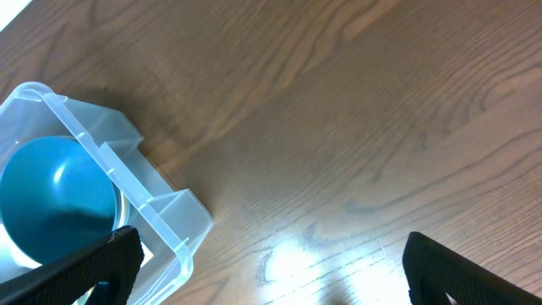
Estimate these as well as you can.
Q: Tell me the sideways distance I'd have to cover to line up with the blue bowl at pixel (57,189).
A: 31.6 cm to the left.
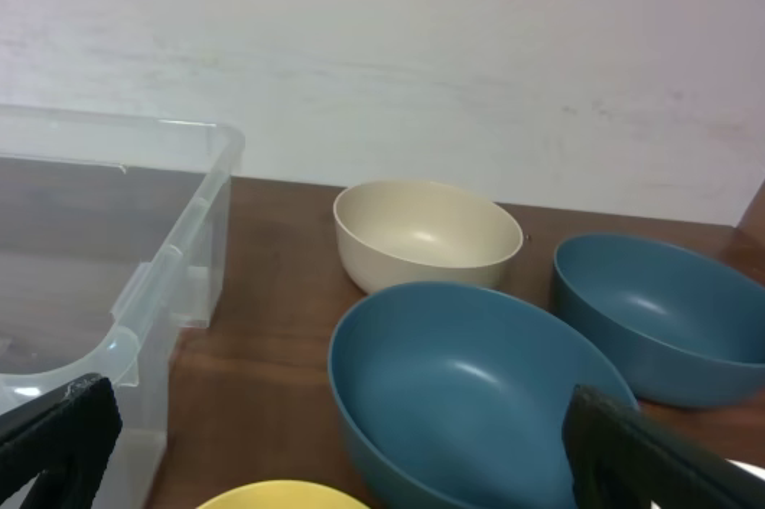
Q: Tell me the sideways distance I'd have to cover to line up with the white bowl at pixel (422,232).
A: 9.0 cm to the right.
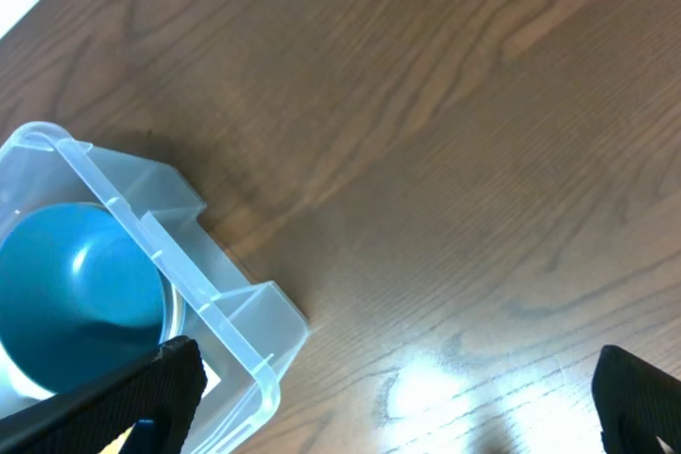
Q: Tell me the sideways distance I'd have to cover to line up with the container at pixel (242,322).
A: 11.6 cm to the left.
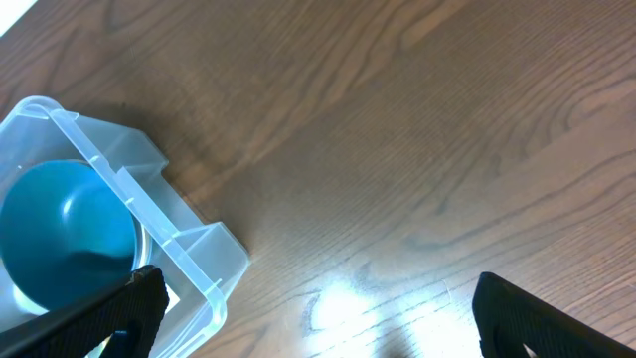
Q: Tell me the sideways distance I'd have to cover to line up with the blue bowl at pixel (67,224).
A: 31.7 cm to the left.
